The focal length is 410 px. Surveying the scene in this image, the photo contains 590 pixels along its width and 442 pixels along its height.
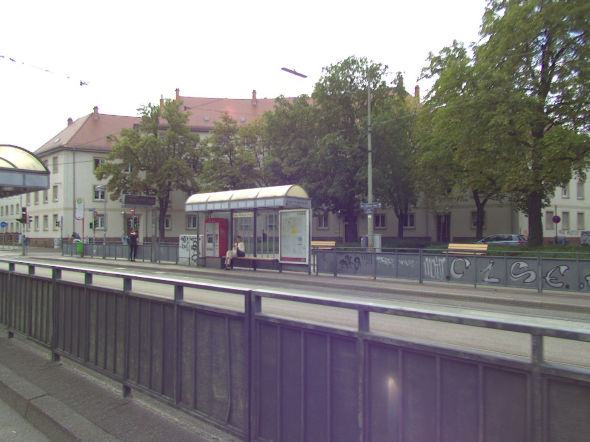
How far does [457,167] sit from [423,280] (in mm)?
15686

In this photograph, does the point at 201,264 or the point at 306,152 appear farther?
the point at 306,152

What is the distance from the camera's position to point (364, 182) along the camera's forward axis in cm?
2586

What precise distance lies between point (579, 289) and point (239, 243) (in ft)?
35.1

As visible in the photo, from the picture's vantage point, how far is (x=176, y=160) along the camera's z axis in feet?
129

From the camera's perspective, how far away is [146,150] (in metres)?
37.7

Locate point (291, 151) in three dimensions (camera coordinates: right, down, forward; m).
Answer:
(-0.31, -4.87, 29.80)

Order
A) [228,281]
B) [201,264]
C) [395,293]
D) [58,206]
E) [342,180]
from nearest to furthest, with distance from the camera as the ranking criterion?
[395,293] < [228,281] < [201,264] < [342,180] < [58,206]

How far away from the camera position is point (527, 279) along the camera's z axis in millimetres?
10102

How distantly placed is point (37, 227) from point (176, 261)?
37084 millimetres

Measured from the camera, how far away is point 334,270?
13.5m

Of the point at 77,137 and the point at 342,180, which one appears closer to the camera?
the point at 342,180

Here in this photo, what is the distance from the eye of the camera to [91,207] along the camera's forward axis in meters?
43.0

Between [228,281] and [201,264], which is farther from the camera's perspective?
[201,264]

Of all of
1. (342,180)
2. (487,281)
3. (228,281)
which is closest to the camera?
(487,281)

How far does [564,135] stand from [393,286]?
14.1 m

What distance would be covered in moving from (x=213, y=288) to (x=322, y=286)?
2973 mm

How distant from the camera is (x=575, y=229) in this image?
140ft

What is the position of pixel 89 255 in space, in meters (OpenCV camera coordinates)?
(-12.31, 2.03, 24.16)

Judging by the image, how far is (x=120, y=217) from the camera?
145ft

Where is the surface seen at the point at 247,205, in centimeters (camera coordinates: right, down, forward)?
(-165, -50, 1410)

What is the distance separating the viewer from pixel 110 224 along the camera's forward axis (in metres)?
43.8

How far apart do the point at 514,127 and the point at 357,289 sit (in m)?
12.7
